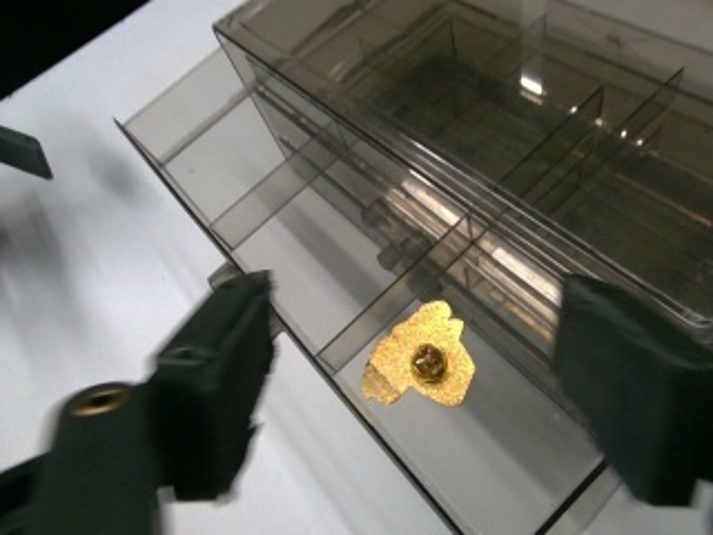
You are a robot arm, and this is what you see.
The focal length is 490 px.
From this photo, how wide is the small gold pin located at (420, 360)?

2.9 cm

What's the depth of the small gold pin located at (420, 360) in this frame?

15.1 cm

